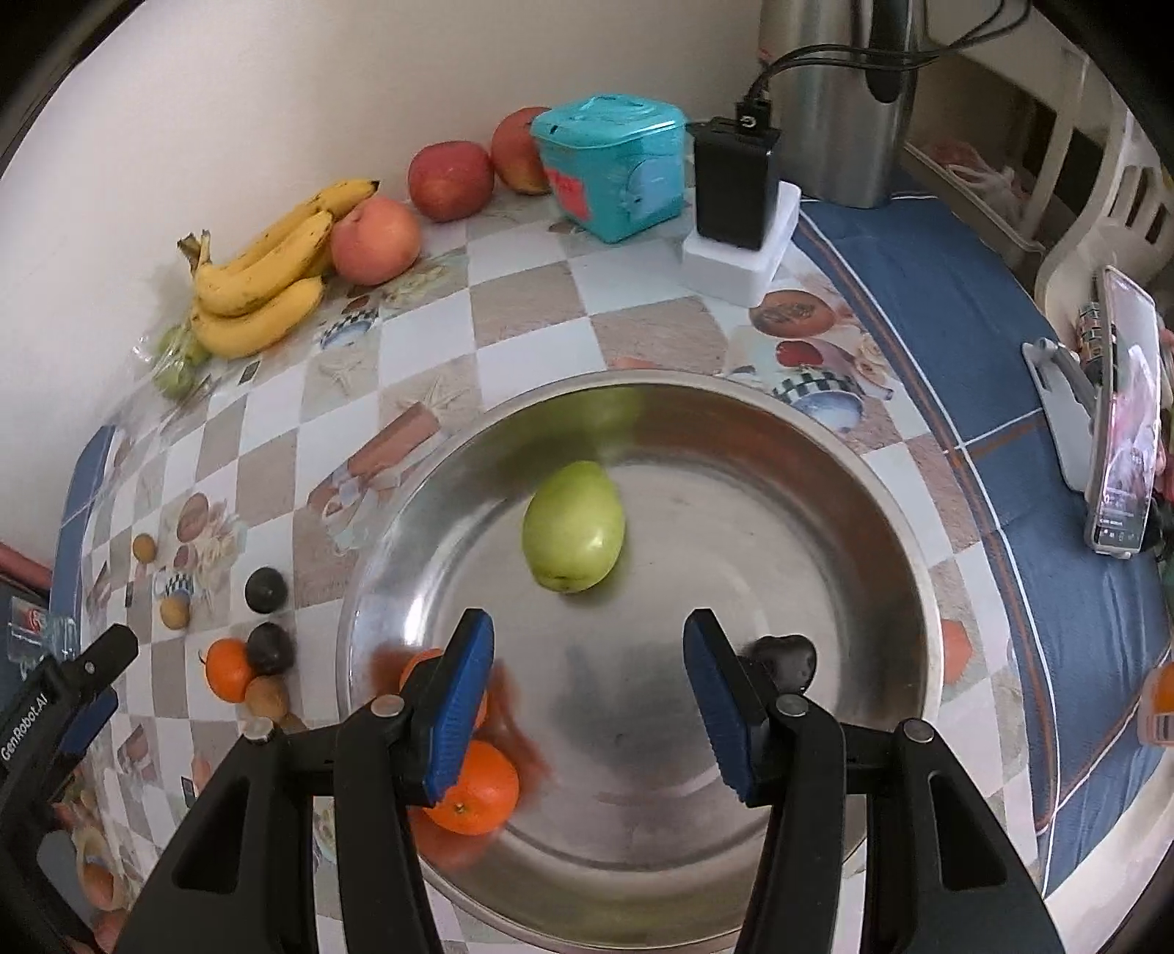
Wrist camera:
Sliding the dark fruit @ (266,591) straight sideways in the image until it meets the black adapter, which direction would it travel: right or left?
right
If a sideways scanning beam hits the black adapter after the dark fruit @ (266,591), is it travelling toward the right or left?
right
